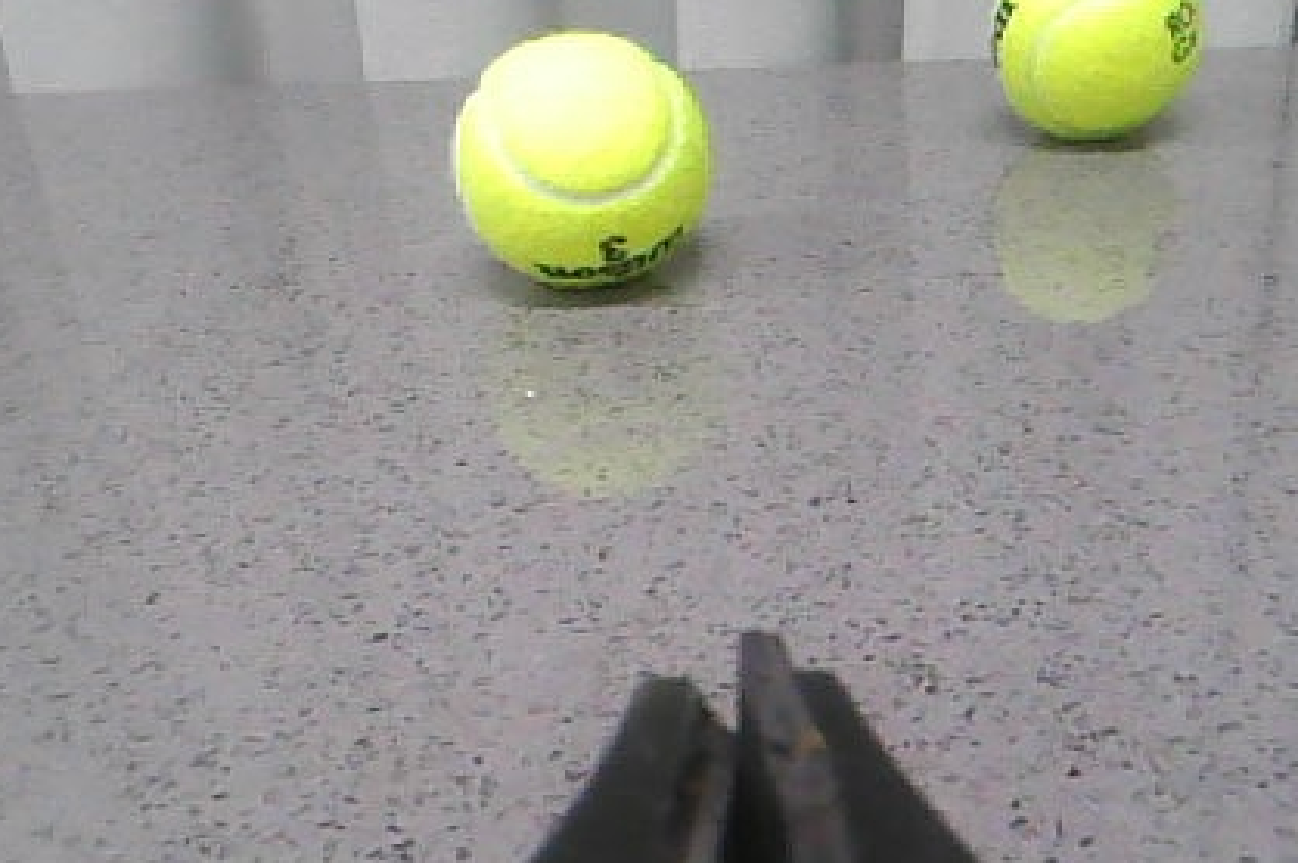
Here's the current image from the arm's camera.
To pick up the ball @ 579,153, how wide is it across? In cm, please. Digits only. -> 6.6
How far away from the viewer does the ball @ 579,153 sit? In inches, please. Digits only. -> 15.1
